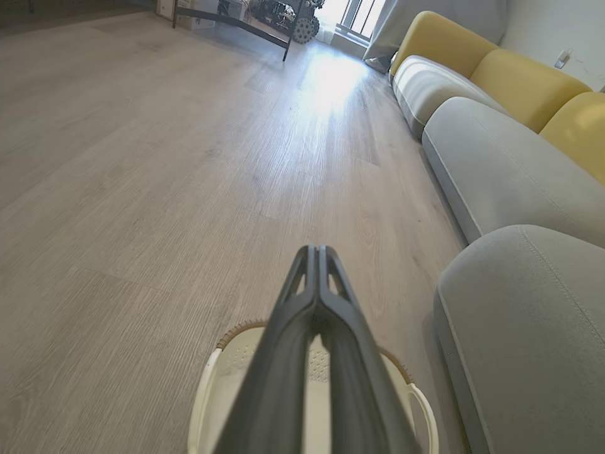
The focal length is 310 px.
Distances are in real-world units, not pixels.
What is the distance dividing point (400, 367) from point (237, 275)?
0.371 meters

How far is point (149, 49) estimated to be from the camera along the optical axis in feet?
4.714

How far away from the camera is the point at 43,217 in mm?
623

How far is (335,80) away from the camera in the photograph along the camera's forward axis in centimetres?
218.8

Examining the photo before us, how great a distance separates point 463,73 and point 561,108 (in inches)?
46.34

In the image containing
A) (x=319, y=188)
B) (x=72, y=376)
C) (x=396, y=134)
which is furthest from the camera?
(x=396, y=134)

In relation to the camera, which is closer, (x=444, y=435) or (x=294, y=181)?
(x=444, y=435)

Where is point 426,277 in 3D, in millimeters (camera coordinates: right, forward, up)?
(358, 871, -147)

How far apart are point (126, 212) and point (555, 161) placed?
1.367 m

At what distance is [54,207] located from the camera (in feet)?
2.130

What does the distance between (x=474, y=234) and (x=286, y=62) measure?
1728 millimetres

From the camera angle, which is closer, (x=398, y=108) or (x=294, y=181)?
(x=294, y=181)

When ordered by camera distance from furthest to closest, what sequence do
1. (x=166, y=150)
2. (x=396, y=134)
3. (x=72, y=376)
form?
(x=396, y=134) → (x=166, y=150) → (x=72, y=376)

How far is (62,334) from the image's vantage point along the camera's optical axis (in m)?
0.488

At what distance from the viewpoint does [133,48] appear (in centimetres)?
139.3

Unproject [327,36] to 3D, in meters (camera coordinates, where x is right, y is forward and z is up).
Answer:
(0.258, 3.172, 2.014)

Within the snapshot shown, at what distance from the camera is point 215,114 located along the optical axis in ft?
3.868

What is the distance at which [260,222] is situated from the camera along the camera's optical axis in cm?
81.5

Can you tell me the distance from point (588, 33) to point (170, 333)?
2.802m

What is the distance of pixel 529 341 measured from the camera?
1.430 ft

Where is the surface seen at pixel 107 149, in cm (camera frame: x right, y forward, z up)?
(-51.1, 82.9, 20.3)

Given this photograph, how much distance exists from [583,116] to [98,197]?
1949 millimetres

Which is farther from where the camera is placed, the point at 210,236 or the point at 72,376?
the point at 210,236
